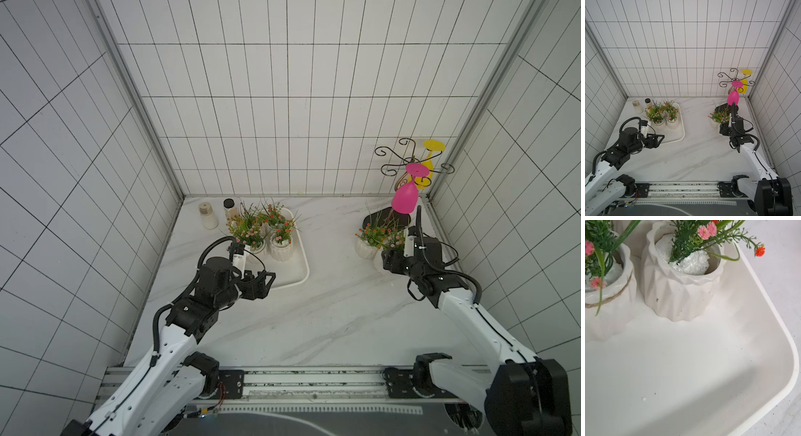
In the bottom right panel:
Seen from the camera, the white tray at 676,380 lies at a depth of 28.0 cm.
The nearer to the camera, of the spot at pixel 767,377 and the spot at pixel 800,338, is the spot at pixel 767,377.
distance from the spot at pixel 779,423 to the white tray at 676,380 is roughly 14.6 cm
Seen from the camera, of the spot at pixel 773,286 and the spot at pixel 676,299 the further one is the spot at pixel 773,286.
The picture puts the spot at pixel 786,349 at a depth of 25.6 cm.
